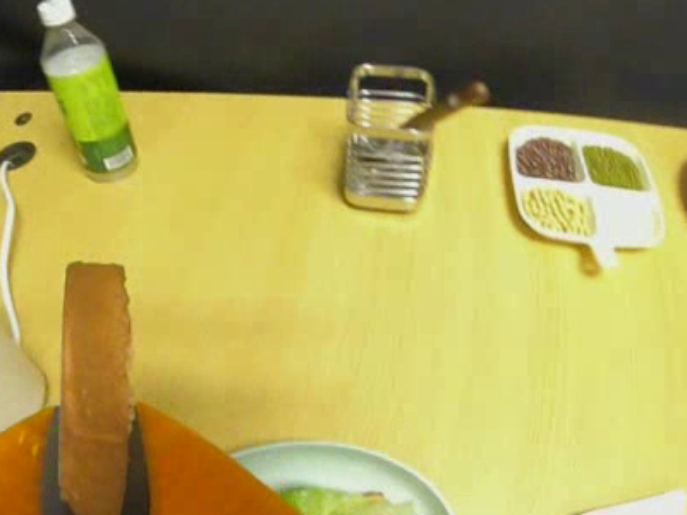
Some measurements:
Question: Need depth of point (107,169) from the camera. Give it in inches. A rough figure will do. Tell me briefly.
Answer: 21 inches, roughly.

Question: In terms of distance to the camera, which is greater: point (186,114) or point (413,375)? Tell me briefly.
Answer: It's point (186,114).

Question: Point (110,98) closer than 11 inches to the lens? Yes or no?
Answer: No.

